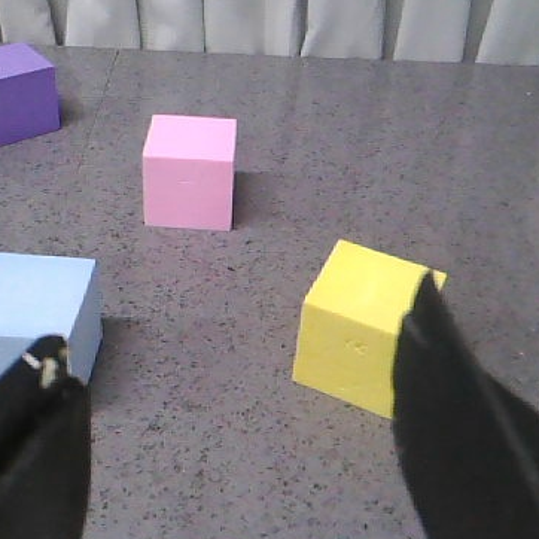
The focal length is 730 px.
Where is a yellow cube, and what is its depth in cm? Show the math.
Position in the image: (359, 301)
Edges: (338, 397), (374, 251)
Size in the image = sqrt((374 - 338)^2 + (397 - 251)^2) = 150 px
Real size: about 8.2 cm
Depth = focal length * real size / size in the image = 730 * 8.2 / 150 = 39.9 cm
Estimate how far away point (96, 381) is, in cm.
40.6
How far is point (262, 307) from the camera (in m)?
0.460
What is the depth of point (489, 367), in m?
0.426
